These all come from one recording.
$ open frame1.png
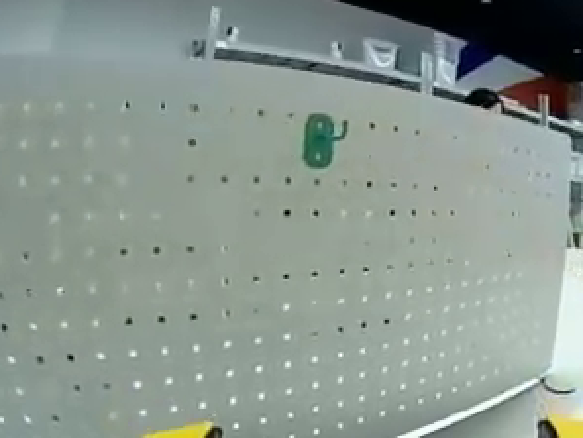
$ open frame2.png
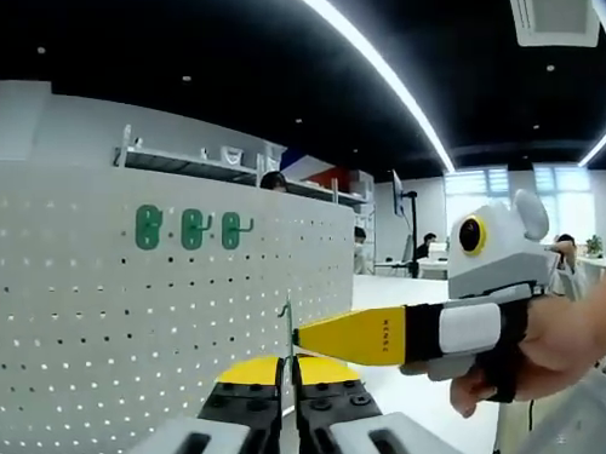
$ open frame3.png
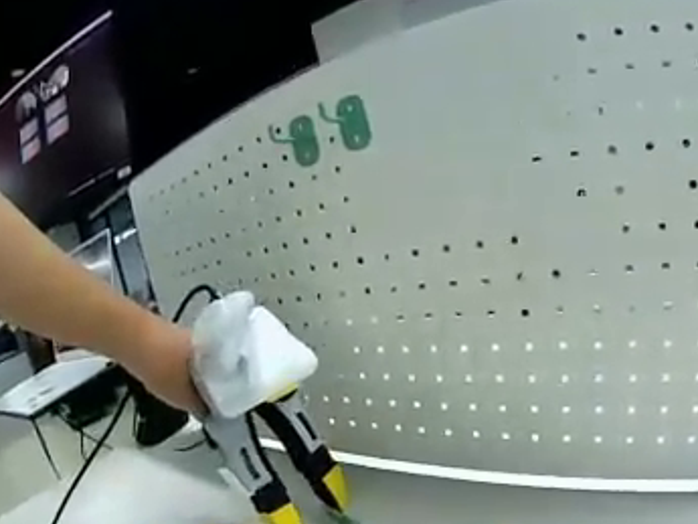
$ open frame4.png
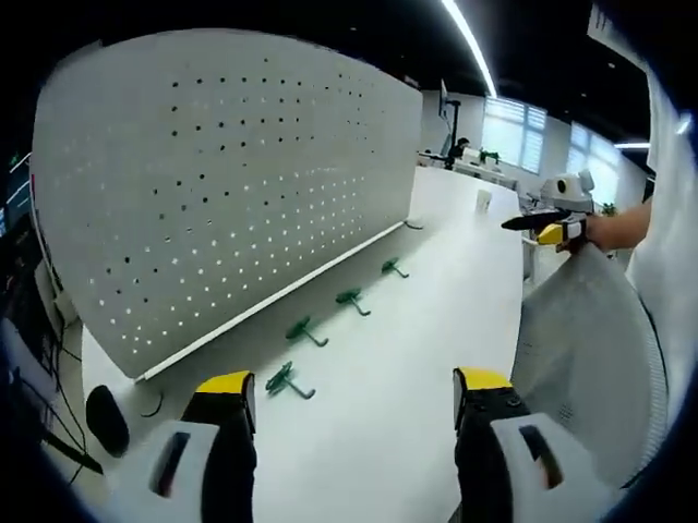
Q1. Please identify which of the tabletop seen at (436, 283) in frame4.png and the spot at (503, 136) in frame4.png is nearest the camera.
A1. Comparing the tabletop seen at (436, 283) in frame4.png and the spot at (503, 136) in frame4.png, the smaller distance from the camera belongs to the tabletop seen at (436, 283) in frame4.png.

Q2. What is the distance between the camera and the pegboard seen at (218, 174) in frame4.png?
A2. Relative to the camera, the pegboard seen at (218, 174) in frame4.png sits at a depth of 20.0 cm.

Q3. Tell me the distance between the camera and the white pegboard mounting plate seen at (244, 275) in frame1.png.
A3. The camera depth at the white pegboard mounting plate seen at (244, 275) in frame1.png is 32.2 cm.

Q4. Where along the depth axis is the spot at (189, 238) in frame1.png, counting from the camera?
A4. The spot at (189, 238) in frame1.png lies at roughly 30.3 cm from the camera.

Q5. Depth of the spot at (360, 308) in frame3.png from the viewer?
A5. The distance from the camera to the spot at (360, 308) in frame3.png comes out to 36.2 cm.

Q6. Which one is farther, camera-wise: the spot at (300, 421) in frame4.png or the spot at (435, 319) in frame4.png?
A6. Between the spot at (300, 421) in frame4.png and the spot at (435, 319) in frame4.png, the object deeper in the scene is the spot at (435, 319) in frame4.png.

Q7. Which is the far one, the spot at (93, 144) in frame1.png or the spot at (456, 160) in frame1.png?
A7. Between the spot at (93, 144) in frame1.png and the spot at (456, 160) in frame1.png, the one lying at greater depth is the spot at (456, 160) in frame1.png.

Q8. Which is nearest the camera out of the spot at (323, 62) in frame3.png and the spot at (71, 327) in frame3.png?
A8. The spot at (323, 62) in frame3.png and the spot at (71, 327) in frame3.png differ in depth, and the closer of them is the spot at (71, 327) in frame3.png.

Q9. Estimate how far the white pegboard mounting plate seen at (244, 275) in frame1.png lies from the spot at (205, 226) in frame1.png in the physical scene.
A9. The distance separating the spot at (205, 226) in frame1.png and the white pegboard mounting plate seen at (244, 275) in frame1.png is roughly 5.0 cm.

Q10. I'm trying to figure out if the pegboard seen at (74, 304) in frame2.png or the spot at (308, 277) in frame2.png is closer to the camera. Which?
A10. Between the spot at (308, 277) in frame2.png and the pegboard seen at (74, 304) in frame2.png, the nearer to the camera turns out to be the pegboard seen at (74, 304) in frame2.png.

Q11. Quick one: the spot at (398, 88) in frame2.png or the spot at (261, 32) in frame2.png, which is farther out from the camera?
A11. Between the spot at (261, 32) in frame2.png and the spot at (398, 88) in frame2.png, the object deeper in the scene is the spot at (398, 88) in frame2.png.

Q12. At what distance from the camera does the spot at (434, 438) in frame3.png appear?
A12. The spot at (434, 438) in frame3.png has a depth from the camera of 34.6 cm.

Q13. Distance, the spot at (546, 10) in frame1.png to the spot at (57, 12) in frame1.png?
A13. The distance of the spot at (546, 10) in frame1.png from the spot at (57, 12) in frame1.png is about 381.0 cm.

